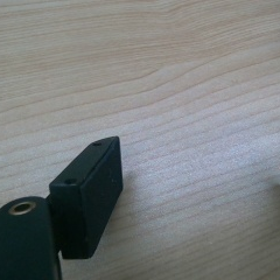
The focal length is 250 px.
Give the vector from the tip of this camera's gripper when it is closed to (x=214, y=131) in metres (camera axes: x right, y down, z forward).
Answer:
(0.008, -0.012, 0.007)

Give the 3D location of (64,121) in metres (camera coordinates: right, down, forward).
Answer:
(-0.036, -0.009, 0.131)

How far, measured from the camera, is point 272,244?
0.091m

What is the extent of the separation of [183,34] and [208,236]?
11.7cm

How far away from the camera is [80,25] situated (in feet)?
0.543

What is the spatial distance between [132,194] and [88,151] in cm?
3.4

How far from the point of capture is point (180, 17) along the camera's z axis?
0.160 metres

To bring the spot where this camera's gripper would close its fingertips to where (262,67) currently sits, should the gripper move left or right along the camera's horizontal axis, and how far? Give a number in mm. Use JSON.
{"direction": "right", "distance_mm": 41}

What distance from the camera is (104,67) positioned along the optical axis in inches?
5.73

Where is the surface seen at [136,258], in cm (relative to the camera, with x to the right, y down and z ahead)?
(-0.1, 4.4, 9.6)

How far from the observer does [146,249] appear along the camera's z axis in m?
0.097

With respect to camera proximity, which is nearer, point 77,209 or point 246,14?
point 77,209

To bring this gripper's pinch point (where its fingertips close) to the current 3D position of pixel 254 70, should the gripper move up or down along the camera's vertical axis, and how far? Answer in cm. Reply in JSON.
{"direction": "up", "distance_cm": 4.6}

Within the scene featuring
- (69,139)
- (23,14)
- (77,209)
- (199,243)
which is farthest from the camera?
(23,14)

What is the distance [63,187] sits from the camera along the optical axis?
66mm

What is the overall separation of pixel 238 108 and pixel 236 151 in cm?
2.4

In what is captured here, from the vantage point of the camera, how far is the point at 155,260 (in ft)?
0.310

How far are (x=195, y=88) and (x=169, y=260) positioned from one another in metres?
0.084

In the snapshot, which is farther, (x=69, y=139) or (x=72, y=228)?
(x=69, y=139)

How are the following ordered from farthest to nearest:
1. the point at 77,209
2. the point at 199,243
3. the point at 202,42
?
1. the point at 202,42
2. the point at 199,243
3. the point at 77,209

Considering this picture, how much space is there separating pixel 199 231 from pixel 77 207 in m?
0.053

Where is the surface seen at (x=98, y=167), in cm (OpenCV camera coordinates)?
(-1.1, 0.8, 7.5)

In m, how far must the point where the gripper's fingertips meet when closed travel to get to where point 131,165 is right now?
0.031

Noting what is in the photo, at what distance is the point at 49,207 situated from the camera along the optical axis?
2.67 inches

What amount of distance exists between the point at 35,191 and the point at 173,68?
9.1cm

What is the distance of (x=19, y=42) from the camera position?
0.534ft

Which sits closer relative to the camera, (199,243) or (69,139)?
(199,243)
